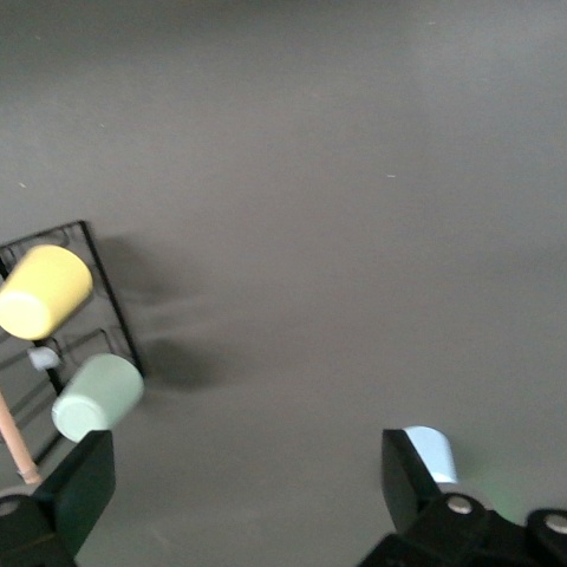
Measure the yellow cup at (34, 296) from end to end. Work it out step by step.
Real size ≈ 11.4 cm
Endpoints: (3, 328), (76, 256)
Size in the image = √((76 - 3)² + (328 - 256)²) = 103 px
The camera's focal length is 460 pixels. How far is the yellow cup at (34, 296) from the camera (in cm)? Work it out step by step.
Distance from the camera = focal length × real size / size in the image = 460 × 11.4 / 103 = 50.9 cm
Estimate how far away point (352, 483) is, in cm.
66.4
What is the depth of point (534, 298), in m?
0.55
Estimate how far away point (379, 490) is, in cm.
66.4
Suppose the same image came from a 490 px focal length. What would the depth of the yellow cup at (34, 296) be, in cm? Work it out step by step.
Distance from the camera = focal length × real size / size in the image = 490 × 11.4 / 103 = 54.2 cm
